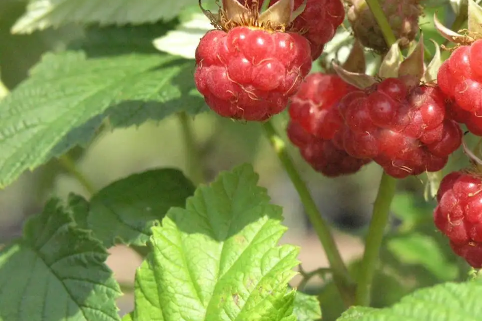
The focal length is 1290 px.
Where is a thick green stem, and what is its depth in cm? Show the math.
Position in the image: (312, 214)
Endpoints: (267, 120), (351, 302)
Apparent span = sqrt((351 - 267)^2 + (302 - 120)^2) = 200 px
True span ≈ 3.5 cm
Depth = focal length * true span / apparent span = 1290 * 3.5 / 200 = 22.6 cm
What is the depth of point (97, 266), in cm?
21.4
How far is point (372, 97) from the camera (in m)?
0.19
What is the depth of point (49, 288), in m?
0.22
